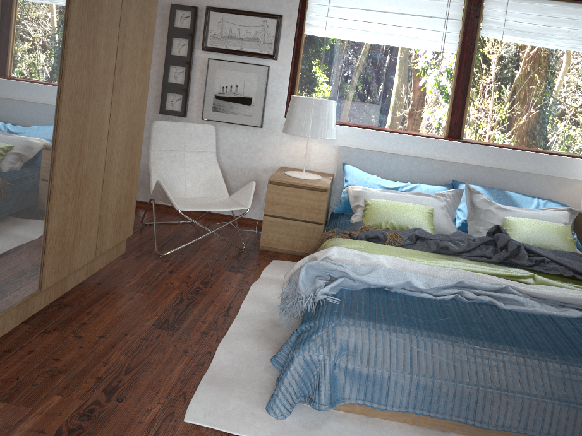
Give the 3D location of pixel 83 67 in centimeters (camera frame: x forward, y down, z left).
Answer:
(227, -63, 88)

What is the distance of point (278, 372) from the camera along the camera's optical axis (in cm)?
239

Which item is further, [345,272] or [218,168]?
[218,168]

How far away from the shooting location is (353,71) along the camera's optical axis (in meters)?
4.34

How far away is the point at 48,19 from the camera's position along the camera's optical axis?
1981 mm

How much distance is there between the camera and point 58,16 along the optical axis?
204 cm

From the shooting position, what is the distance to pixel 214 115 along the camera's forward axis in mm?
4408

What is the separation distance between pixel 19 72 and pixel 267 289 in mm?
1818

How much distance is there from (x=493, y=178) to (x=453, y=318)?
212cm

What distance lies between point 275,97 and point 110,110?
1.94m

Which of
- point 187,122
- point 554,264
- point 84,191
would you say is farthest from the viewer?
point 187,122

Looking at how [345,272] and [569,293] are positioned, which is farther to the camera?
[569,293]

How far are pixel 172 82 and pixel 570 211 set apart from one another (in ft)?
10.4

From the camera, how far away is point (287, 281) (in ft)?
8.98

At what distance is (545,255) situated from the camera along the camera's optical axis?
119 inches

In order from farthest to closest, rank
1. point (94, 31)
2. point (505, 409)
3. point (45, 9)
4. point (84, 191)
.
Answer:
1. point (84, 191)
2. point (94, 31)
3. point (505, 409)
4. point (45, 9)

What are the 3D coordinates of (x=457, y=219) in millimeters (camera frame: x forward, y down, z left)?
(4037, 6, -1211)

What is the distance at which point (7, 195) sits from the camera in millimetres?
1999

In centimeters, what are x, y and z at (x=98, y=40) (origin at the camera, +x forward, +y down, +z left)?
(235, -78, 85)

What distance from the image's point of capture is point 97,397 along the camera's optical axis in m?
2.13

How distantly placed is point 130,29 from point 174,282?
1.42 metres

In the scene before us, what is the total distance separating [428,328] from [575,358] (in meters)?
0.56

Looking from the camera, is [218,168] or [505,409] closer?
[505,409]
